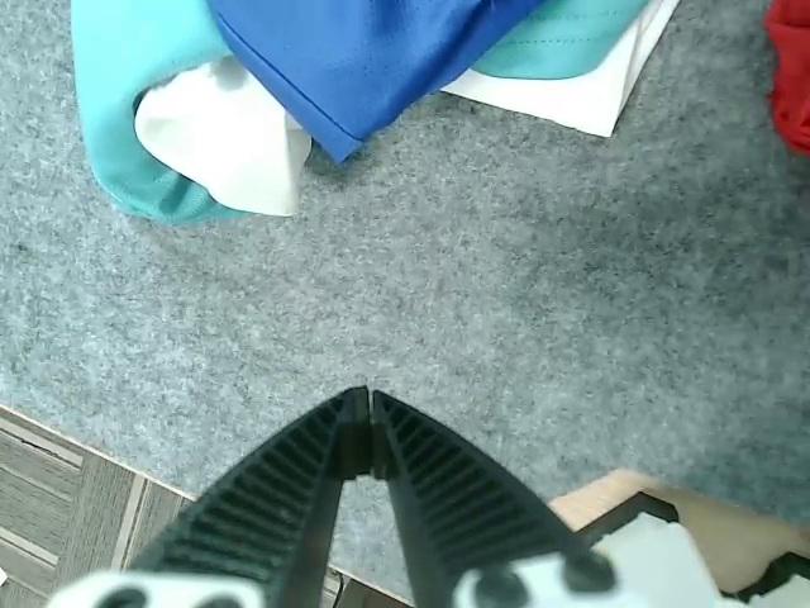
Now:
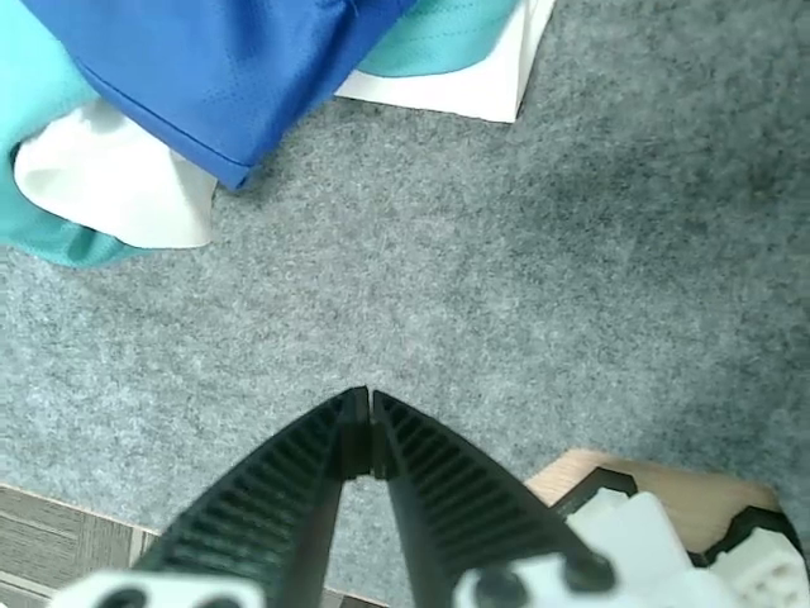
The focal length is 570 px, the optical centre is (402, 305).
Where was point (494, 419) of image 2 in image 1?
[543, 429]
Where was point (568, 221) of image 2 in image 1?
[649, 241]
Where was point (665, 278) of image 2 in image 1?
[737, 310]
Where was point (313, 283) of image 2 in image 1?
[382, 269]
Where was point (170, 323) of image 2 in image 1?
[235, 290]
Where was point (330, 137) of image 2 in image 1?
[422, 129]
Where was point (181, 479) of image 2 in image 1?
[221, 445]
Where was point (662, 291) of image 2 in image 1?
[733, 323]
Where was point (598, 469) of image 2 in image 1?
[639, 493]
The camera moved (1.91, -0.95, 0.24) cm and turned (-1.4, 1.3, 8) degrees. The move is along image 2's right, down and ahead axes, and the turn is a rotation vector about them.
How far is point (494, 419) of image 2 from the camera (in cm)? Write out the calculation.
Match in image 1: (543, 429)
Lens distortion: small
Corrected for the turn = (543, 429) rotated by (1.4, -1.3, -8) degrees = (544, 394)
Disparity in x = 544 - 494 = 50 px
Pixels from centre = 544 - 402 = 142 px
Depth = (focal length * move right - pixels from centre * move ahead) / disparity = (570 * 1.91 - 142 * 0.24) / 50 = (1088.7 - 34.08) / 50 = 1054.62 / 50 = 21.1 cm
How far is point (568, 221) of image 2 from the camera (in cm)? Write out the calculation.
Match in image 1: (649, 241)
Lens distortion: small
Corrected for the turn = (649, 241) rotated by (1.4, -1.3, -8) degrees = (623, 195)
Disparity in x = 623 - 568 = 55 px
Pixels from centre = 623 - 402 = 221 px
Depth = (focal length * move right - pixels from centre * move ahead) / disparity = (570 * 1.91 - 221 * 0.24) / 55 = (1088.7 - 53.04) / 55 = 1035.66 / 55 = 18.8 cm
